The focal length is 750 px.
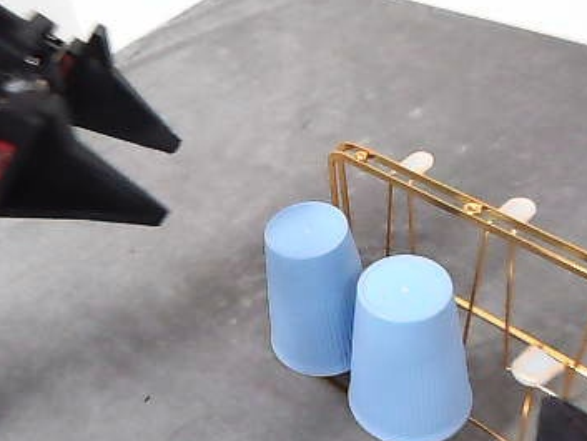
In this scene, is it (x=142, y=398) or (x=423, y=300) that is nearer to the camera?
(x=423, y=300)

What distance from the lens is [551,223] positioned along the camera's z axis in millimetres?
672

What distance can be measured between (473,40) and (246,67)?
0.274 meters

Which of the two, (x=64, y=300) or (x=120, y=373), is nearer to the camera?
(x=120, y=373)

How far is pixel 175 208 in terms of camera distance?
76.3 cm

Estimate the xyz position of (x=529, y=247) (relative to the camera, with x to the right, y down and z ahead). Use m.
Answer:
(0.132, 0.015, 0.425)

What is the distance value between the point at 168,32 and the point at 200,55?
0.091 meters

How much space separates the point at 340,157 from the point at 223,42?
532 mm

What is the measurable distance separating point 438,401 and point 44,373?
0.342 m

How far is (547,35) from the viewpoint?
89.0cm

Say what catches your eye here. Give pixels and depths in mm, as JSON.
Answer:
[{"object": "holder", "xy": [484, 223], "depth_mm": 443}]

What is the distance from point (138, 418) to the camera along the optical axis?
1.900ft

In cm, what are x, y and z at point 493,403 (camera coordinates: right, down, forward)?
(14.4, 13.3, 54.8)

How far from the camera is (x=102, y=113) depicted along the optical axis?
446 millimetres

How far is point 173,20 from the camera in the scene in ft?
3.485

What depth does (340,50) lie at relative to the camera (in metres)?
0.939

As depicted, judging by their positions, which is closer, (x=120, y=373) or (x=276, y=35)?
(x=120, y=373)

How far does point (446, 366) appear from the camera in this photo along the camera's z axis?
45.5 cm
